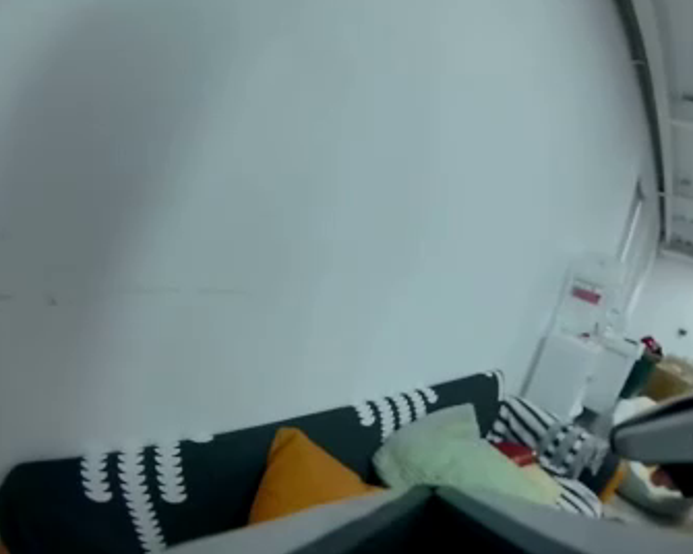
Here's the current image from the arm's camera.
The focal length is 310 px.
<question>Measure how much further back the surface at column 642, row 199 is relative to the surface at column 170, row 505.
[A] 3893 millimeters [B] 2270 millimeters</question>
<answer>[B]</answer>
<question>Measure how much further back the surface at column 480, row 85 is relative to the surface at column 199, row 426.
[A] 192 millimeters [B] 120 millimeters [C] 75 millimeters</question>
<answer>[A]</answer>
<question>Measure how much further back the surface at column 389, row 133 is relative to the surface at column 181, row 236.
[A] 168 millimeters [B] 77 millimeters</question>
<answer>[A]</answer>
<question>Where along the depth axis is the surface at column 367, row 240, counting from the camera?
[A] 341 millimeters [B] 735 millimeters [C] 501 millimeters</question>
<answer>[B]</answer>
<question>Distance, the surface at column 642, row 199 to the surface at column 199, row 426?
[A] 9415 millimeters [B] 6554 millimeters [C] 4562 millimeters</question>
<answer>[C]</answer>
